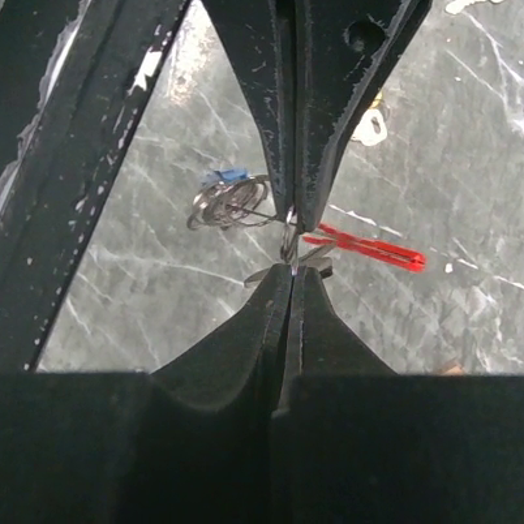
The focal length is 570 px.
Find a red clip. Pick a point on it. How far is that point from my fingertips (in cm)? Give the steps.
Where the fingertips would meet: pixel (293, 279), depth: about 14.9 cm
Red clip: pixel (403, 257), depth: about 42.6 cm
Forward = object depth - fingertip depth = 42.6 - 14.9 = 27.7 cm
Right of the fingertips: about 7.2 cm
Down from the fingertips: about 1.8 cm
Straight-line distance = sqrt(forward^2 + right^2 + down^2) = sqrt(27.7^2 + 7.2^2 + 1.8^2) = 28.7 cm
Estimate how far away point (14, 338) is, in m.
0.415
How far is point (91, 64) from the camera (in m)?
0.410
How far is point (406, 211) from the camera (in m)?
0.427
